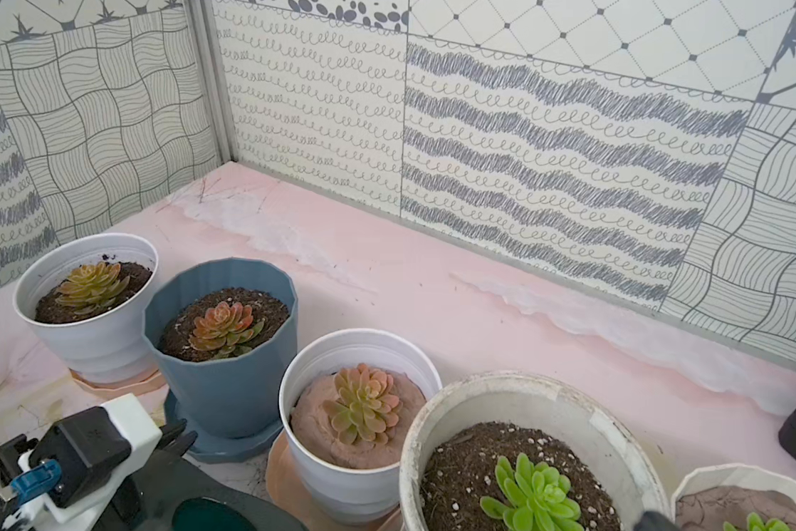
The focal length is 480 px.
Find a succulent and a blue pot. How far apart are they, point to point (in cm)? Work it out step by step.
Succulent: at (542, 515), depth ≈ 30.3 cm
Blue pot: at (225, 393), depth ≈ 41.6 cm
Gap across the image ≈ 24.5 cm
Depth gap = 41.6 − 30.3 = 11.3 cm
Total distance = √(gap across the image² + depth gap²) = √(24.5² + 11.3²) = 27.0 cm
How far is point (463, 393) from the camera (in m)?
0.359
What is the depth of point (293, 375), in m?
0.393
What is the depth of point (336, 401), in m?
0.398
